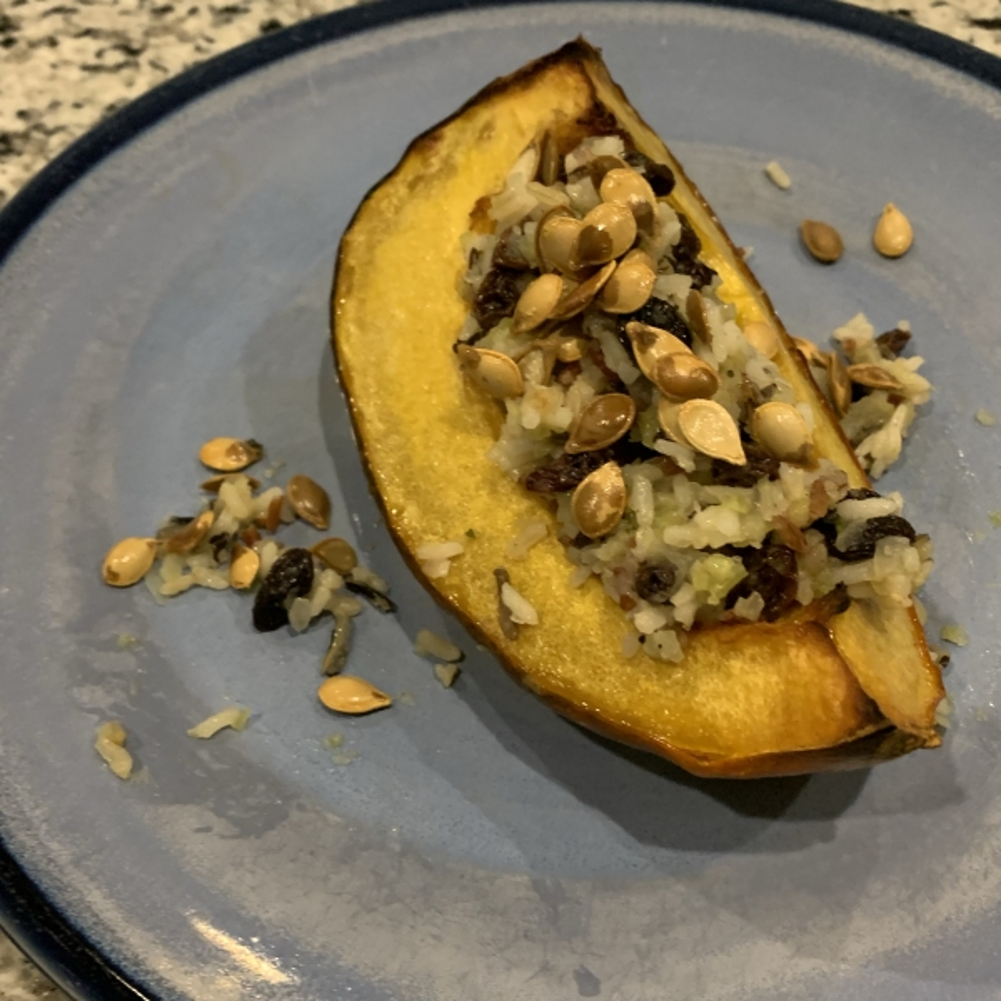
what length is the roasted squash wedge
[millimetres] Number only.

131

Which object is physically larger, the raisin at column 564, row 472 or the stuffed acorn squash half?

stuffed acorn squash half

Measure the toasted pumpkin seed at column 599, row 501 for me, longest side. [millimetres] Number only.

13

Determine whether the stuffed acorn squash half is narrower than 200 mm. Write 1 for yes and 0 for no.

1

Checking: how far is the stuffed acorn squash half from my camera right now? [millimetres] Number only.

266

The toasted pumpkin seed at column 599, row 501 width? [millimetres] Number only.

9

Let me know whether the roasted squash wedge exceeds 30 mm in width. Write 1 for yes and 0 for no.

1

